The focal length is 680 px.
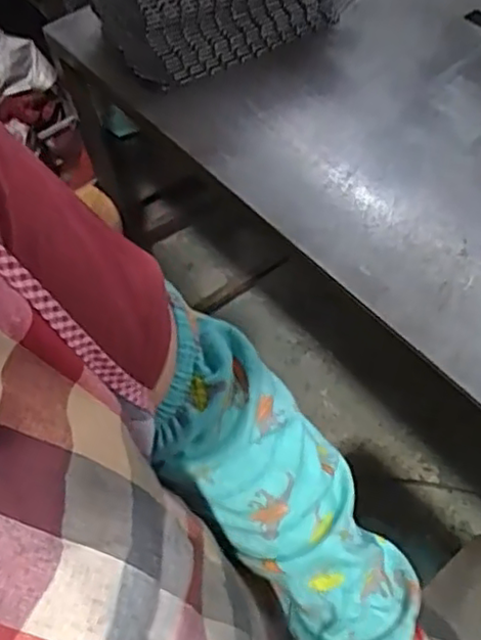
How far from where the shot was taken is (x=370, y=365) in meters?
1.43

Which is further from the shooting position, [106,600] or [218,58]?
[218,58]

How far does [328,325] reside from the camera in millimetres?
1442

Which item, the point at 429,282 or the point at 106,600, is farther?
the point at 429,282

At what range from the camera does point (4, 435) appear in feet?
0.69

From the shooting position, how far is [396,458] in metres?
1.40

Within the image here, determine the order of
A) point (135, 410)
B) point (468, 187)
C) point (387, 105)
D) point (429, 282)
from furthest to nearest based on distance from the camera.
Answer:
point (387, 105), point (468, 187), point (429, 282), point (135, 410)

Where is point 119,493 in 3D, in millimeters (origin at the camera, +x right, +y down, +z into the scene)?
(-42, 61, 237)

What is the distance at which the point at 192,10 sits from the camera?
29.64 inches

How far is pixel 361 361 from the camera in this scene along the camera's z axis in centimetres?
144.1

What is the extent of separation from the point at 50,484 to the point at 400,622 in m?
0.27

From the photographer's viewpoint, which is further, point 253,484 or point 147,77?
point 147,77

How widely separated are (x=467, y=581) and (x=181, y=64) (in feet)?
2.00

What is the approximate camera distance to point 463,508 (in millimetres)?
1331

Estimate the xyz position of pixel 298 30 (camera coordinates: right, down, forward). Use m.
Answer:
(0.069, -0.341, 0.806)

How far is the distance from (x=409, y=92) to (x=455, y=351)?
360 millimetres

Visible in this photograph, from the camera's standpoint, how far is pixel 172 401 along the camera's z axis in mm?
344

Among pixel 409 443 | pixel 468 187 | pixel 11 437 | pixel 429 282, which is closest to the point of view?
pixel 11 437

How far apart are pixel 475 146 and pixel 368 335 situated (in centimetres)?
73.2

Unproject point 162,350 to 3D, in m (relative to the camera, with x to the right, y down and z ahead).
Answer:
(-0.036, 0.014, 0.316)

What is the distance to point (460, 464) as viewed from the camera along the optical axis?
4.531 ft

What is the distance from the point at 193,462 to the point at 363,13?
0.68 metres

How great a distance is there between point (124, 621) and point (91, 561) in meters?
0.03
